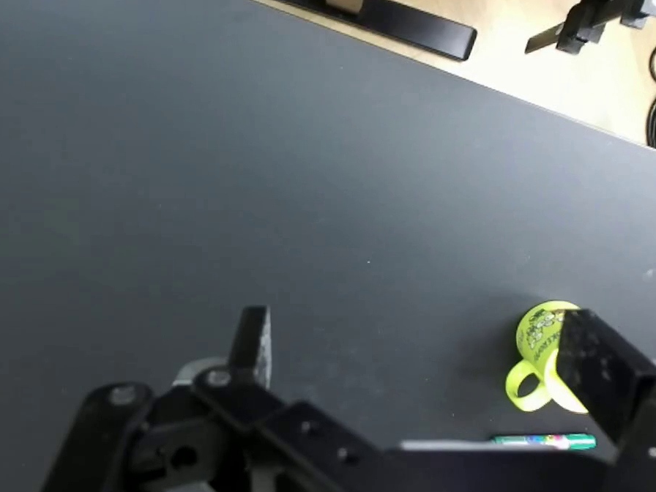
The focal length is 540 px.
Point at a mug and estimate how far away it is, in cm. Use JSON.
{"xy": [539, 327], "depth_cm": 56.2}
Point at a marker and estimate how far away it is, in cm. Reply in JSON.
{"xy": [575, 439], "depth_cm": 63.0}
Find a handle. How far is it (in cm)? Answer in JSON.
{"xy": [529, 403], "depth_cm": 54.5}
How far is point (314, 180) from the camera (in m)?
0.571
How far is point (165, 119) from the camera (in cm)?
56.0
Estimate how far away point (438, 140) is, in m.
0.556
